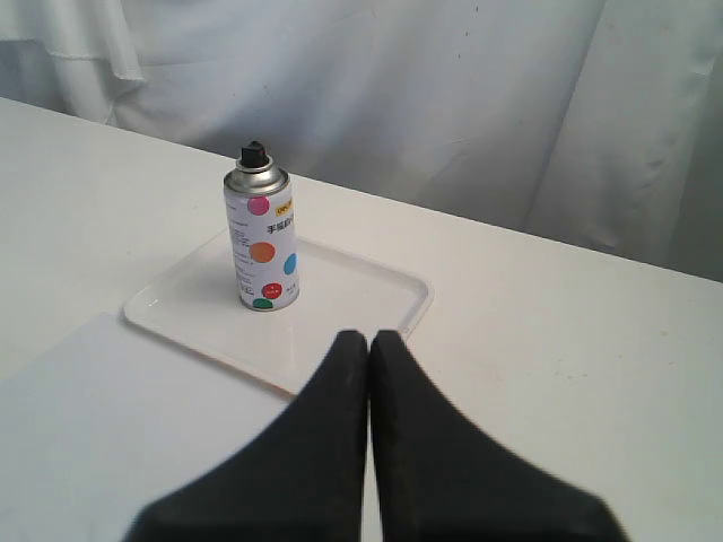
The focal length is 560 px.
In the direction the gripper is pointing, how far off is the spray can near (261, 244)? 35.8 cm
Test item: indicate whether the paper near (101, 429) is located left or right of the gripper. left
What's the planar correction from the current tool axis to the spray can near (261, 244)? left 8.4 cm and down 9.5 cm
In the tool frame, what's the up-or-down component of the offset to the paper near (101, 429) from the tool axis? down 20.8 cm
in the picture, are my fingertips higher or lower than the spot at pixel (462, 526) higher
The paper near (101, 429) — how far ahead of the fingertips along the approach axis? 25.6 cm
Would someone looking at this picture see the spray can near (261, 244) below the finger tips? no
